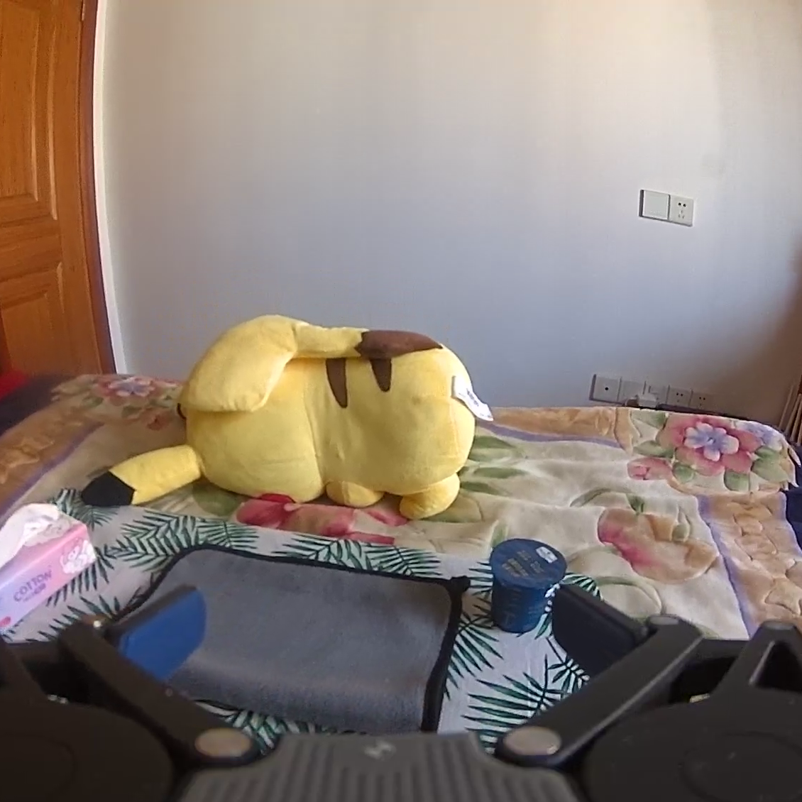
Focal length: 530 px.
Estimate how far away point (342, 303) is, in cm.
160.6
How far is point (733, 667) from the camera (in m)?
0.064
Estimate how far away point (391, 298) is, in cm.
156.1
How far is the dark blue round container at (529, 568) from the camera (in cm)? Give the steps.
Physical size ~ 8.3 cm
Opposite edges: (495, 623), (540, 542)
Apparent size = sqrt((540 - 495)**2 + (623 - 542)**2) = 93 px
Depth = focal length * physical size / apparent size = 530 * 8.3 / 93 = 47.3 cm
